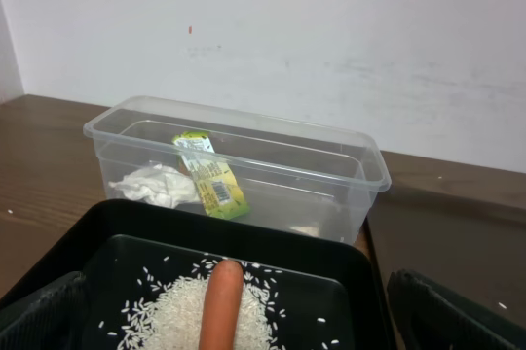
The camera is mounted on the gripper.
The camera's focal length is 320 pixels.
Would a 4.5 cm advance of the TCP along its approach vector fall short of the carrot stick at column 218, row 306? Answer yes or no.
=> yes
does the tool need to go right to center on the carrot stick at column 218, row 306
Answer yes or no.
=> no
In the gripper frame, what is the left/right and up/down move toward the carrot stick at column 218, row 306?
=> left: 1.6 cm, down: 12.5 cm
